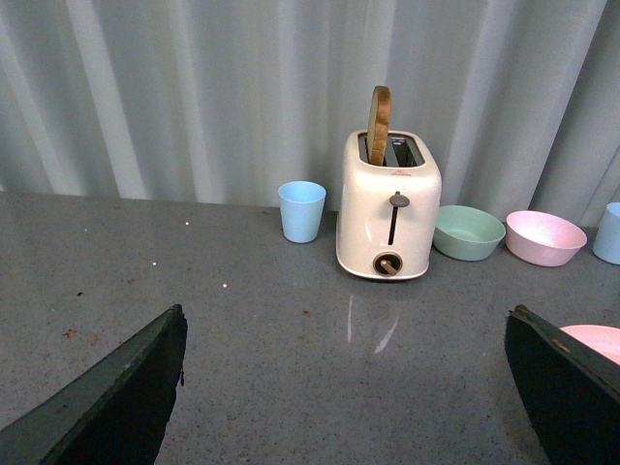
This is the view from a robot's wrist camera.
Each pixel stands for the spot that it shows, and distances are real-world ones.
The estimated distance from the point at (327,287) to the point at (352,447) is 9.2in.
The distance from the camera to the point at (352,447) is 13.7in.
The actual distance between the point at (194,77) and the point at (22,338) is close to 17.2in.
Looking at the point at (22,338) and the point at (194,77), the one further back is the point at (194,77).
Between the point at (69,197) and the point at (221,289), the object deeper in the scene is the point at (69,197).
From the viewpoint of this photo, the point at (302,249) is 24.6in away.
